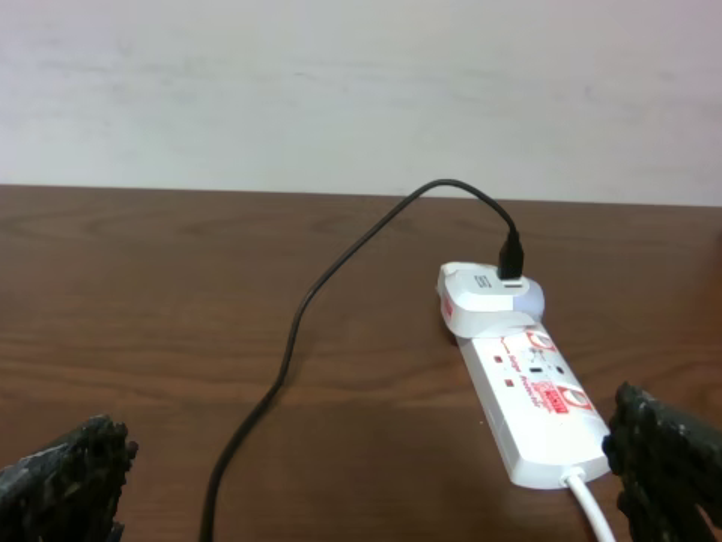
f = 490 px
the spot at x=569, y=210 or the spot at x=552, y=401 in front: the spot at x=552, y=401
nearer to lens (the spot at x=274, y=319 / the spot at x=242, y=35): the spot at x=274, y=319
camera-to-spot at x=519, y=222 distance: 580 millimetres
depth of the spot at x=89, y=151: 571 millimetres
the spot at x=620, y=437 z-depth: 86 millimetres
the spot at x=620, y=437 to the spot at x=242, y=35 straight line: 546 millimetres
